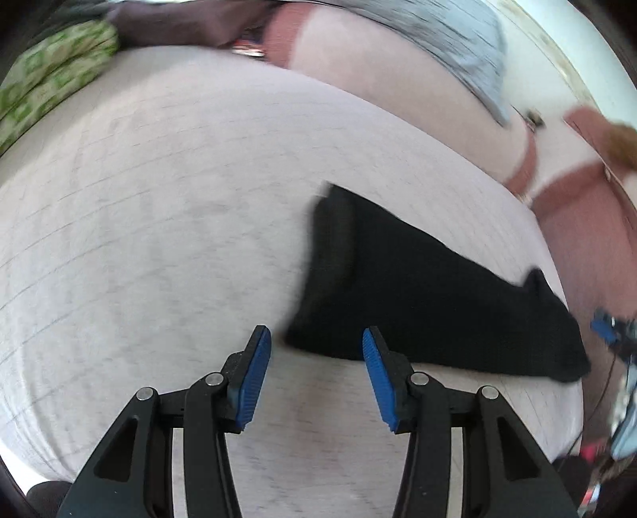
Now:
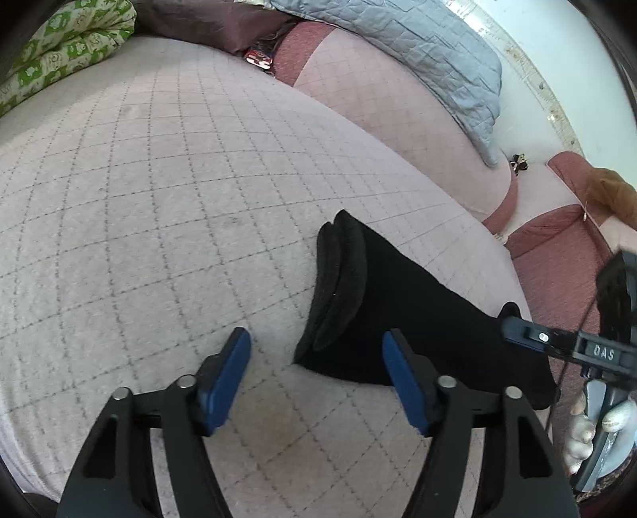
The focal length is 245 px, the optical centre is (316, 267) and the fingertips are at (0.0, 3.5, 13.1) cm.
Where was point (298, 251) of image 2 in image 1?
[288, 228]
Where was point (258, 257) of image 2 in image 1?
[245, 238]
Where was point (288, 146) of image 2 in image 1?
[278, 127]
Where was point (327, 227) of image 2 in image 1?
[320, 201]
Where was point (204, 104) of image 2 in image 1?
[191, 103]
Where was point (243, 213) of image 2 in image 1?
[229, 199]
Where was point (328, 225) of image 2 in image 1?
[321, 199]
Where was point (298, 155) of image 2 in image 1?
[289, 135]
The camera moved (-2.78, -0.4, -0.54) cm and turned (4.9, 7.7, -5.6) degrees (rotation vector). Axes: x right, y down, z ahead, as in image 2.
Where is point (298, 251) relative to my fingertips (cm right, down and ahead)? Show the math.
In image 1: (288, 228)
Lens distortion: small
With the camera's turn undone = (288, 228) rotated by (-4.9, -7.7, 5.6) degrees = (257, 244)
Shift in x = 257 - 298 = -41 px
Pixels from centre = 257 - 316 = -59 px
Depth = (focal length * move right - pixels from centre * move ahead) / shift = (245 * (-2.78) - (-59) * (-0.54)) / (-41) = (-681.1 - 31.86) / (-41) = -712.96 / (-41) = 17.4 cm
Right of the camera = (x - centre x) * depth / focal length = (298 - 316) * 17.4 / 245 = -1.3 cm
Down from the camera = (y - centre y) * depth / focal length = (251 - 267) * 17.4 / 245 = -1.1 cm
Offset = (right, down, depth) - fingertips = (-1.3, -1.1, 17.4) - (0.0, 3.5, 13.1) = (-1.3, -4.6, 4.3) cm
Between the fingers? no
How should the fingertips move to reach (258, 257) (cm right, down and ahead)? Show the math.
In image 1: (245, 238)
Lens distortion: small
With the camera's turn undone = (245, 238) rotated by (-4.9, -7.7, 5.6) degrees = (211, 249)
Shift in x = 211 - 258 = -47 px
Pixels from centre = 211 - 316 = -105 px
Depth = (focal length * move right - pixels from centre * move ahead) / shift = (245 * (-2.78) - (-105) * (-0.54)) / (-47) = (-681.1 - 56.7) / (-47) = -737.8 / (-47) = 15.7 cm
Right of the camera = (x - centre x) * depth / focal length = (258 - 316) * 15.7 / 245 = -3.7 cm
Down from the camera = (y - centre y) * depth / focal length = (257 - 267) * 15.7 / 245 = -0.6 cm
Offset = (right, down, depth) - fingertips = (-3.7, -0.6, 15.7) - (0.0, 3.5, 13.1) = (-3.7, -4.1, 2.6) cm
Between the fingers? no
